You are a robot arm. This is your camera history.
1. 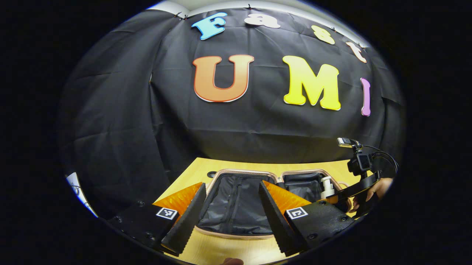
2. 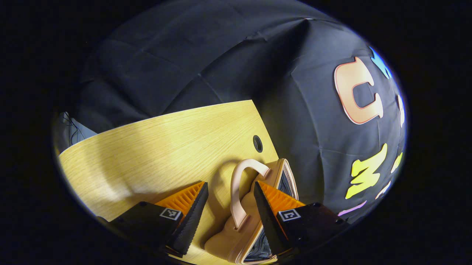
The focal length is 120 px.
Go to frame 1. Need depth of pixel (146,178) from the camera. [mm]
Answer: 463 mm.
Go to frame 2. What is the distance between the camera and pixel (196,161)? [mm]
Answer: 137 mm.
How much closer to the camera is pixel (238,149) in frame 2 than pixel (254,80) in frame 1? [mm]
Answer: 241 mm.
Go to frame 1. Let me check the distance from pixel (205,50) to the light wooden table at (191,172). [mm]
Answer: 687 mm.
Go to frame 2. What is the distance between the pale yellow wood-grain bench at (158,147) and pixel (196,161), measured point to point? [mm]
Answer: 52 mm.
